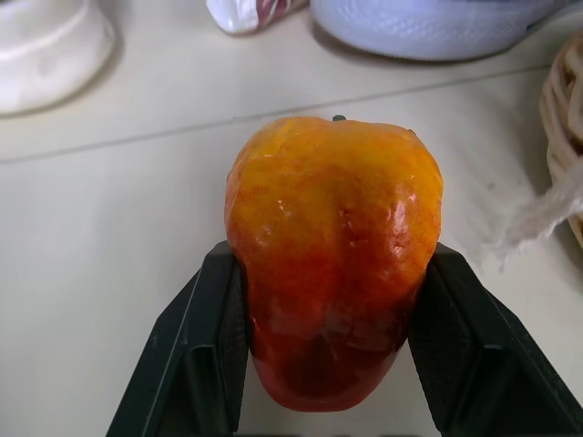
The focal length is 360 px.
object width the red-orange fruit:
0.038 m
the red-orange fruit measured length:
0.066 m
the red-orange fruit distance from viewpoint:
0.069 m
